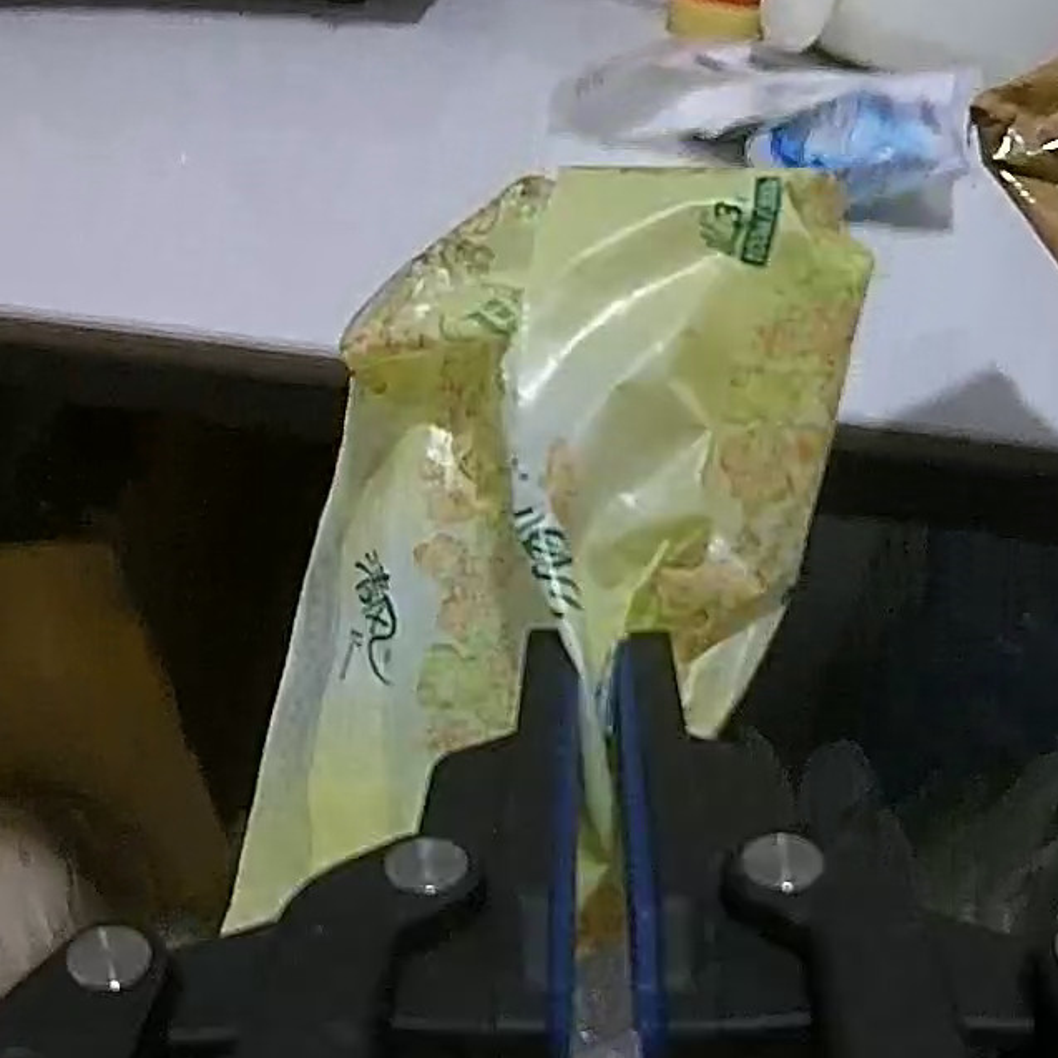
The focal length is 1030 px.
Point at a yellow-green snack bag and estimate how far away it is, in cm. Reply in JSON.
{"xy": [593, 392], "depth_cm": 12.6}
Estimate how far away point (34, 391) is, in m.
0.269
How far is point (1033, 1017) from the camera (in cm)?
6.2
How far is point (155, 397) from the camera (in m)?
0.268
